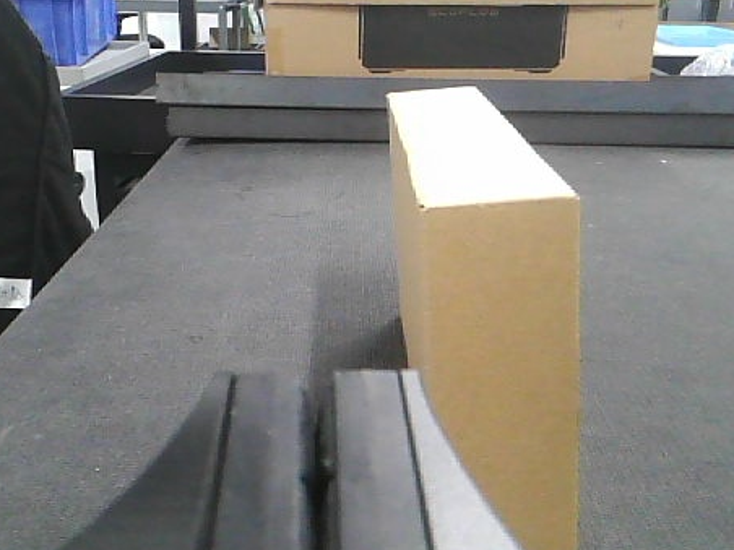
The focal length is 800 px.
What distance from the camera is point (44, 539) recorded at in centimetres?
33.0

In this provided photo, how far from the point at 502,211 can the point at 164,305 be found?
0.322m

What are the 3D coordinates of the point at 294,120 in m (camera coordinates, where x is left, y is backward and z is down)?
(0.084, -0.927, -0.181)

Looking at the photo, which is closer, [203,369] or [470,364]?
[470,364]

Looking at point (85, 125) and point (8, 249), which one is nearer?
point (8, 249)

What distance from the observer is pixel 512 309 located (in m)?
0.284

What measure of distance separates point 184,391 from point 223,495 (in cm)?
36.5

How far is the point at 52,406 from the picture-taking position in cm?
41.6

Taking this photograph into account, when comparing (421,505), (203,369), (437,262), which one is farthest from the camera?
(203,369)

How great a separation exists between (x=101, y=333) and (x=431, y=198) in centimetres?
29.4

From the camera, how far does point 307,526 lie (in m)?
0.081

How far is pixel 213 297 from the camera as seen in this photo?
1.792ft

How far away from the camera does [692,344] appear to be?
0.503 metres

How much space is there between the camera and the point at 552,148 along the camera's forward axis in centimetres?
93.5

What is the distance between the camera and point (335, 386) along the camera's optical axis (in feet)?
0.338

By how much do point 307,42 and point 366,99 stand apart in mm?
102

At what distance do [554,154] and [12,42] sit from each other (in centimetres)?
60.3

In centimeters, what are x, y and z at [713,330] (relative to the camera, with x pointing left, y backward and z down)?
(-21.1, -52.1, 3.2)

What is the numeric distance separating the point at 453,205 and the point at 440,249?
0.016 metres

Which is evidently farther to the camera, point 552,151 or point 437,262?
point 552,151

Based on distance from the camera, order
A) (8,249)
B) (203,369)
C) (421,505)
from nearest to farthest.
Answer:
(421,505) → (203,369) → (8,249)

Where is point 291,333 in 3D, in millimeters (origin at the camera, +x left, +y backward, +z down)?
(47, -503, 36)

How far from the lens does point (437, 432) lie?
3.85 inches
